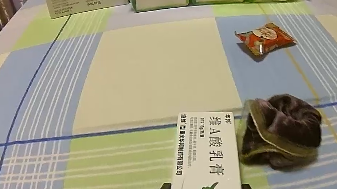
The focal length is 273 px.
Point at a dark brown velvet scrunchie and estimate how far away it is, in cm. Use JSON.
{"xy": [282, 137], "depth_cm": 16.9}
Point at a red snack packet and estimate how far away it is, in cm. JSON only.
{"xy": [266, 39], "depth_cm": 27.0}
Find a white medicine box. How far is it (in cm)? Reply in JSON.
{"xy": [206, 170], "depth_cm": 14.9}
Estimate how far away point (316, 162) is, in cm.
18.9
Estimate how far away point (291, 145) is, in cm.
16.8
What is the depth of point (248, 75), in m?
0.254
